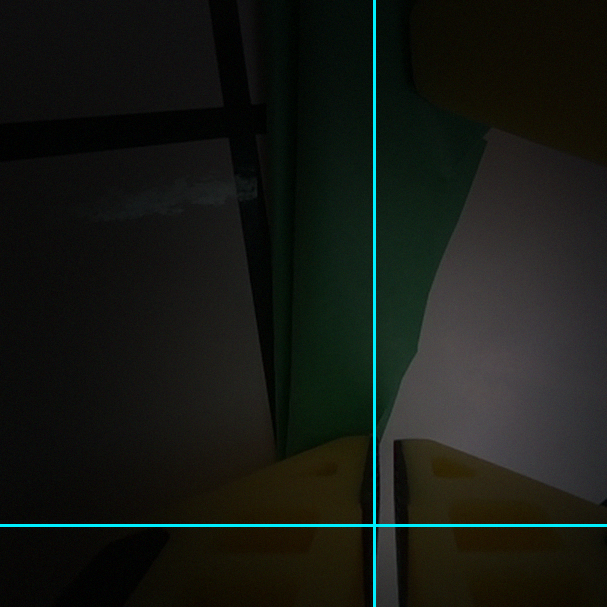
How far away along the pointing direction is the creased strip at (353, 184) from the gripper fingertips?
13 mm.
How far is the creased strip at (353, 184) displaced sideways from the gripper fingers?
Left 5 mm.
